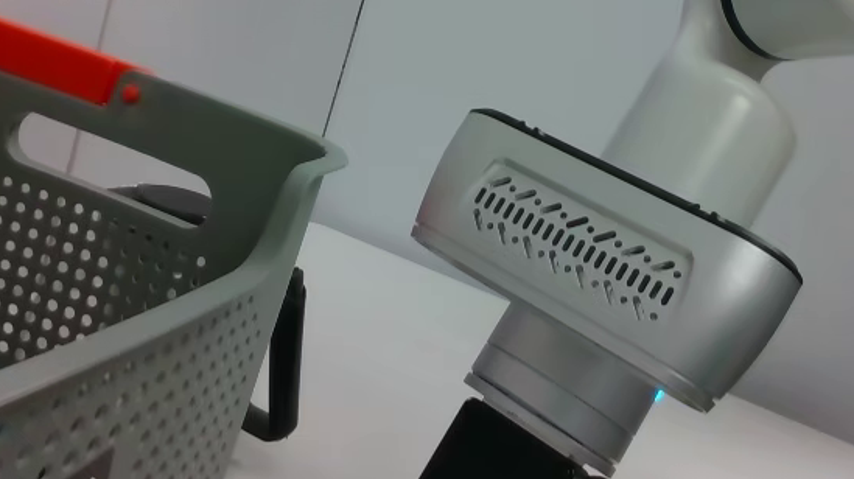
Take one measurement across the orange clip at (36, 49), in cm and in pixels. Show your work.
Real size: about 2.4 cm
Edges: (27, 79), (43, 32)
Size in the image = sqrt((43 - 27)^2 + (79 - 32)^2) = 50 px
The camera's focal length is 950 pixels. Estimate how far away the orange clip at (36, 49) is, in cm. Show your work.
Depth = focal length * real size / size in the image = 950 * 2.4 / 50 = 45.6 cm
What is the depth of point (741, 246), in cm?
31.5
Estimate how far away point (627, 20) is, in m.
0.901
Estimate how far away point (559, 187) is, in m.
0.337
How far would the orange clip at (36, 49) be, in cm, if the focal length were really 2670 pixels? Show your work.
Depth = focal length * real size / size in the image = 2670 * 2.4 / 50 = 128.2 cm
